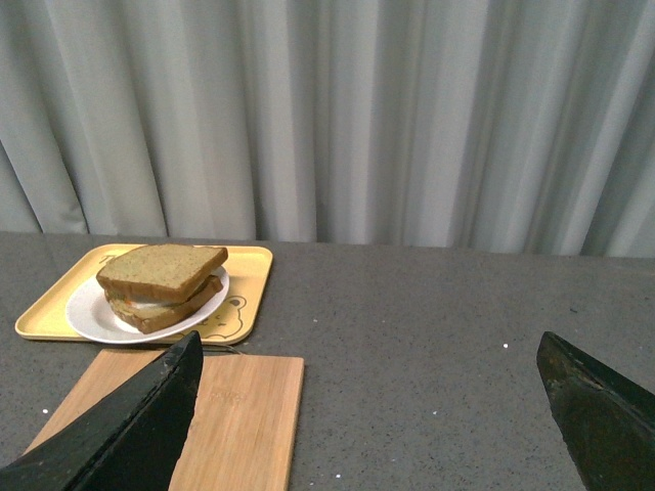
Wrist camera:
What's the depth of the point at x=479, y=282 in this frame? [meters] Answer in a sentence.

Along the camera's viewing axis, the point at x=479, y=282 is 0.620 m out.

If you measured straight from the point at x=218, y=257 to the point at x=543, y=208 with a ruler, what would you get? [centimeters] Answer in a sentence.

The Euclidean distance from the point at x=218, y=257 to the point at x=543, y=208 measures 54.6 cm.

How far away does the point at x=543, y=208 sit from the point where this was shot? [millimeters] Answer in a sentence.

The camera sees the point at x=543, y=208 at a depth of 697 mm.

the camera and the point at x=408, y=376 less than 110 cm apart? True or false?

true

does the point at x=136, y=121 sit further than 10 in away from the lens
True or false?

true

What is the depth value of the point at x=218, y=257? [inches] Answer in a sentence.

The z-distance from the camera to the point at x=218, y=257 is 20.8 in.

